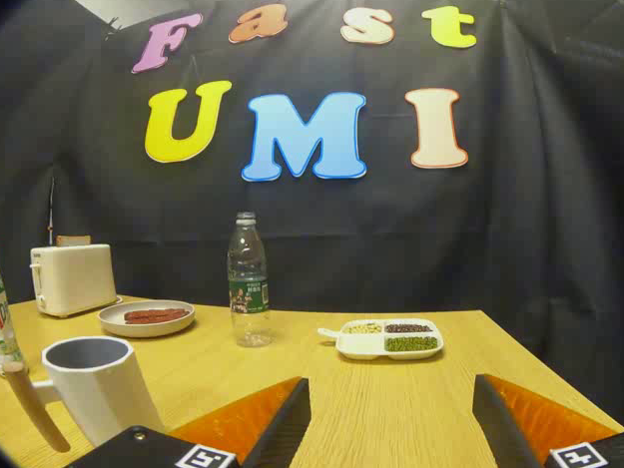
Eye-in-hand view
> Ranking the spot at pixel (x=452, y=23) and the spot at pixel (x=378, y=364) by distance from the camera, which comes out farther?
the spot at pixel (x=452, y=23)
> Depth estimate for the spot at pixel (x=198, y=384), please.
33.1 cm
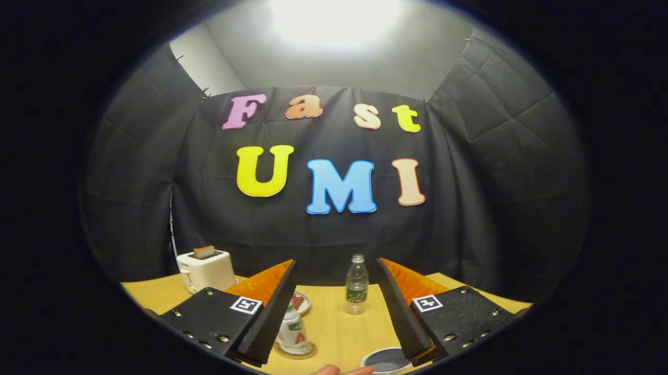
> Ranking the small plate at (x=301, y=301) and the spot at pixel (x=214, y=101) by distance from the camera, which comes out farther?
the spot at pixel (x=214, y=101)
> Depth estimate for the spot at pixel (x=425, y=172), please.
89.3 cm
